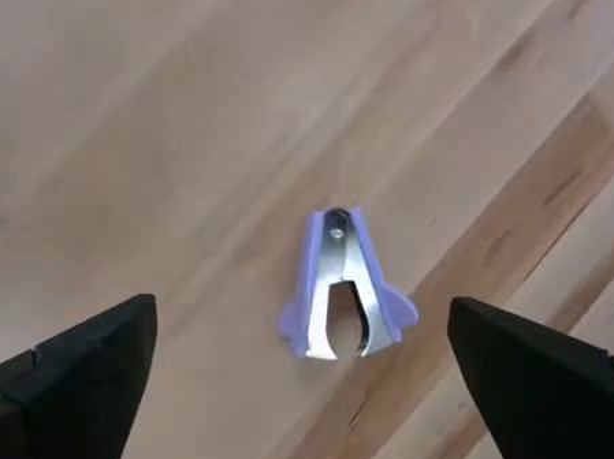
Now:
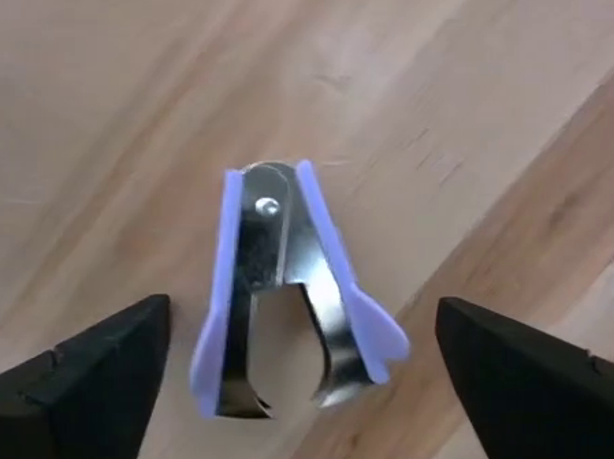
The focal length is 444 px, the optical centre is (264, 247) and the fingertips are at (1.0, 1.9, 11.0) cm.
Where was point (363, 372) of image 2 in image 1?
[387, 334]
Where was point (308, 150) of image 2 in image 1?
[354, 201]
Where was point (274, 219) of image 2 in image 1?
[338, 241]
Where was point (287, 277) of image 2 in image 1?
[344, 277]
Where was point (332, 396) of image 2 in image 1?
[368, 349]
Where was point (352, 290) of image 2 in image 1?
[382, 285]
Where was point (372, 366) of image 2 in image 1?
[393, 331]
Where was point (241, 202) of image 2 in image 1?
[322, 231]
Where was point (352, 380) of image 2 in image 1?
[380, 339]
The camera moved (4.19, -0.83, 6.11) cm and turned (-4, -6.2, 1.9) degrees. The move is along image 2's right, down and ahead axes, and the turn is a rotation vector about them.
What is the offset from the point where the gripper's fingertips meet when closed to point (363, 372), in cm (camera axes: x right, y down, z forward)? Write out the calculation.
In image 1: (387, 334)
Lens distortion: small
Without the rotation = (387, 334) rotated by (4, 6.2, -1.9) degrees = (441, 300)
Shift in x = 441 − 363 = 78 px
Pixels from centre = 441 − 264 = 177 px
Depth = (focal length × move right − pixels from centre × move ahead) / shift = (444 × 4.19 − 177 × 6.11) / 78 = (1860.36 − 1081.47) / 78 = 778.89 / 78 = 10.0 cm
Right of the camera = (x − centre x) × depth / focal length = (363 − 264) × 10.0 / 444 = 2.2 cm
Down from the camera = (y − centre y) × depth / focal length = (372 − 247) × 10.0 / 444 = 2.8 cm
Offset = (right, down, depth) − fingertips = (2.2, 2.8, 10.0) − (1.0, 1.9, 11.0) = (1.2, 0.9, -1.0) cm
Between the fingers? yes
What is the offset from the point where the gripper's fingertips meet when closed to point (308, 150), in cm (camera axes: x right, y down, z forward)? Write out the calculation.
In image 1: (354, 201)
Lens distortion: small
Without the rotation = (354, 201) rotated by (4, 6.2, -1.9) degrees = (404, 164)
Shift in x = 404 − 308 = 96 px
Pixels from centre = 404 − 264 = 140 px
Depth = (focal length × move right − pixels from centre × move ahead) / shift = (444 × 4.19 − 140 × 6.11) / 96 = (1860.36 − 855.4) / 96 = 1004.96 / 96 = 10.5 cm
Right of the camera = (x − centre x) × depth / focal length = (308 − 264) × 10.5 / 444 = 1.0 cm
Down from the camera = (y − centre y) × depth / focal length = (150 − 247) × 10.5 / 444 = -2.3 cm
Offset = (right, down, depth) − fingertips = (1.0, -2.3, 10.5) − (1.0, 1.9, 11.0) = (0.0, -4.2, -0.5) cm
Between the fingers? no
